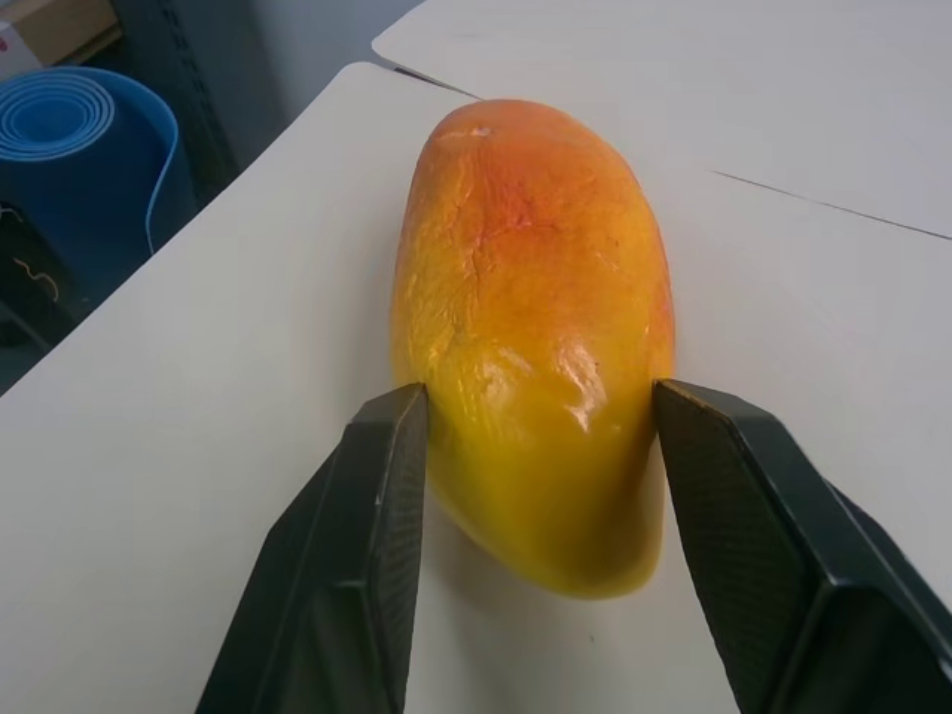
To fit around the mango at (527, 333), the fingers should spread 5.0 centimetres.
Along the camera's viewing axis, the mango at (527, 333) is 9.0 centimetres out.
